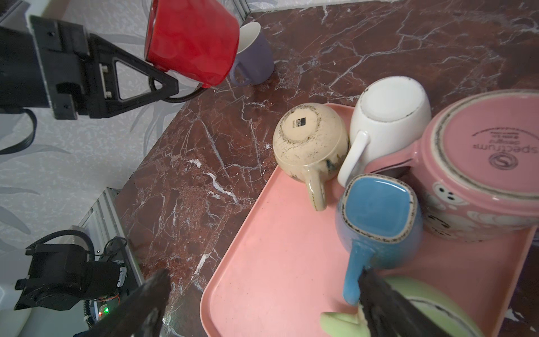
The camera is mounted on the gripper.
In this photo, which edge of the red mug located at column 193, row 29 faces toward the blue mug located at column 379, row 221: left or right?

Right

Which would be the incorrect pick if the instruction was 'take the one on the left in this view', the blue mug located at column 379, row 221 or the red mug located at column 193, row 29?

The blue mug

